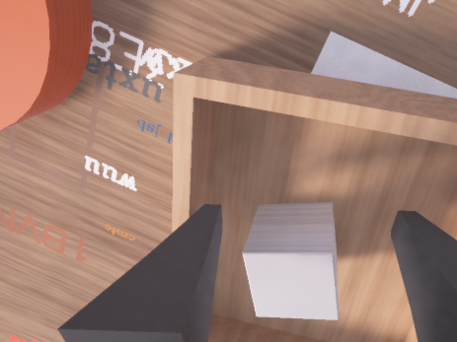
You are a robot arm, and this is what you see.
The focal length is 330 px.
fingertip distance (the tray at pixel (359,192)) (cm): 3.1
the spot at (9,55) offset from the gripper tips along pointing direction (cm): 2.7
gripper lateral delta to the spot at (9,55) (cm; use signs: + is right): -11.5
